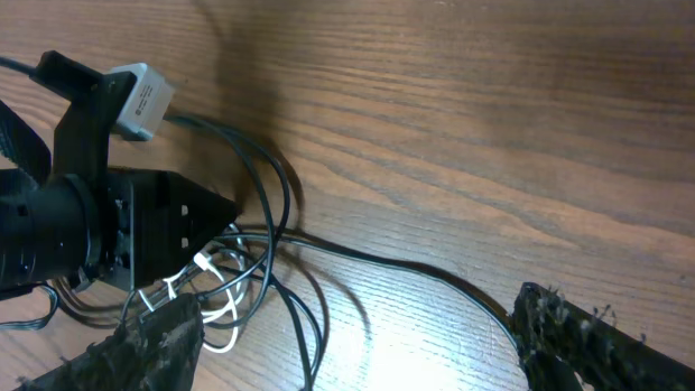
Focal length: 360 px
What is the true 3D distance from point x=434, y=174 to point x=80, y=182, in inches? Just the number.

8.4

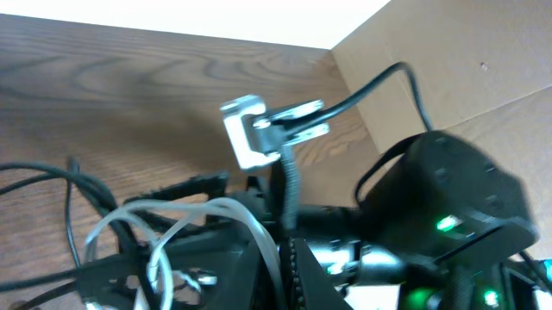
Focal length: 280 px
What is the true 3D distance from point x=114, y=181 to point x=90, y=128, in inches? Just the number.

3.3

